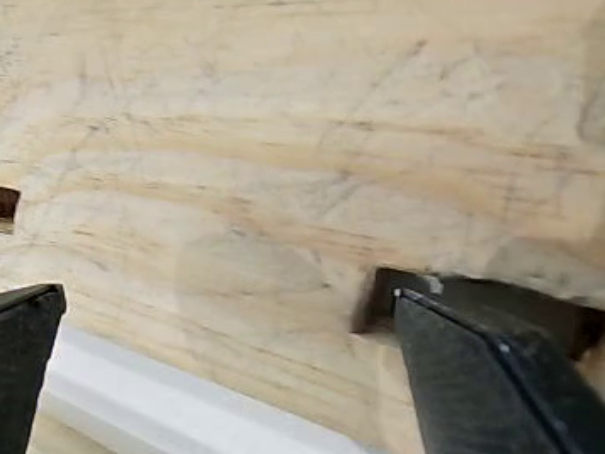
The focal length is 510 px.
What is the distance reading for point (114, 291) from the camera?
123mm

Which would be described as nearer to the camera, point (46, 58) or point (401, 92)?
point (401, 92)

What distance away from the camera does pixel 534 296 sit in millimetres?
94

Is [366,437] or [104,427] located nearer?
[366,437]

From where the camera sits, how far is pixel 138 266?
12.2 centimetres

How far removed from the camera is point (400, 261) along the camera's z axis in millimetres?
101

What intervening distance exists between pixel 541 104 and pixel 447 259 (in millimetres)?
30

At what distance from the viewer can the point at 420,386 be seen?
3.44 inches

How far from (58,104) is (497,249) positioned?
118 millimetres

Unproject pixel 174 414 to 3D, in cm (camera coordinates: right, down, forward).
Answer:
(-3.7, 5.5, 14.3)

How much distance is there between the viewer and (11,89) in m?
0.15

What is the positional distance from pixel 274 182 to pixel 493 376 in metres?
0.06

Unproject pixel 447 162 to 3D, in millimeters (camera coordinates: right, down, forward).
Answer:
(26, -12, 100)

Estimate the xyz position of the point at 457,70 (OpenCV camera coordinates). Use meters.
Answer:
(0.028, -0.028, 0.102)

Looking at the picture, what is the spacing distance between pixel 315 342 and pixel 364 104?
0.160 feet

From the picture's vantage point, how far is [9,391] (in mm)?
73

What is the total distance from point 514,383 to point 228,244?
6.8 cm

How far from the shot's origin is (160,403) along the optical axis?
5.72 inches

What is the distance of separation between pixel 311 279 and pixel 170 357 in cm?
3.9

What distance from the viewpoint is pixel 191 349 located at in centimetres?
11.3

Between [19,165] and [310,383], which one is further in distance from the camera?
[19,165]
